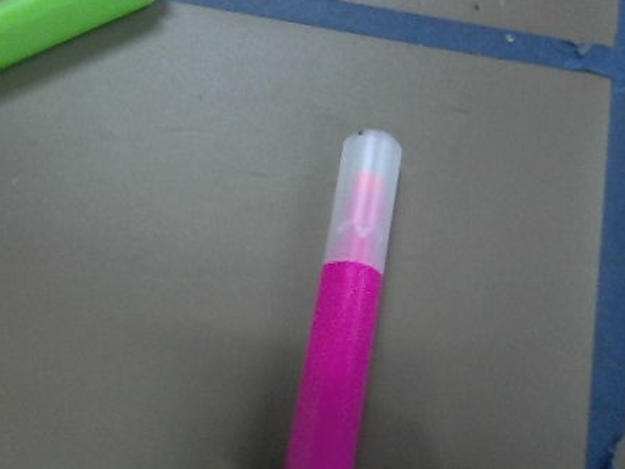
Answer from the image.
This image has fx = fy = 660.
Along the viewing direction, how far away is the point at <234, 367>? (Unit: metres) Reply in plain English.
The range from the camera to the point at <234, 367> is 0.164 metres.
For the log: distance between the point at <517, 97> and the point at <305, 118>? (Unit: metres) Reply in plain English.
Between the point at <517, 97> and the point at <305, 118>, the distance is 0.060 metres.
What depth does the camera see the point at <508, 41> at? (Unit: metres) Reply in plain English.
The range from the camera to the point at <508, 41> is 0.196 metres.
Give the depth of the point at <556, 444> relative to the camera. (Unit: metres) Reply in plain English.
Along the camera's viewing axis, the point at <556, 444> is 0.161 metres out.
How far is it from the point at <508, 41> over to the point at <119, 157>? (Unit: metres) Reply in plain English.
As the crow flies, the point at <508, 41> to the point at <119, 157> is 0.116 metres.
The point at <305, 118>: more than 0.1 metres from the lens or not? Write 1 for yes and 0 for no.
1
